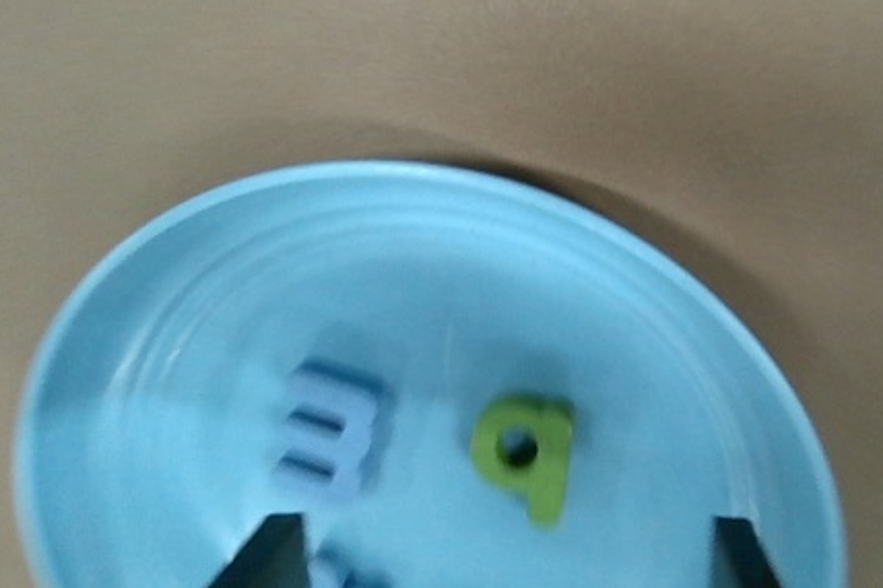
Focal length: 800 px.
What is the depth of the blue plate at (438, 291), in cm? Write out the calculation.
Actual size ≈ 18.8 cm
Edges: (17, 458), (824, 458)
Size in the image = 824 - 17 = 807 px
Depth = focal length * actual size / size in the image = 800 * 18.8 / 807 = 18.6 cm
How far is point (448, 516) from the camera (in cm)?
21.2
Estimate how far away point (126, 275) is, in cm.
17.8
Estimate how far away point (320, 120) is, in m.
0.185
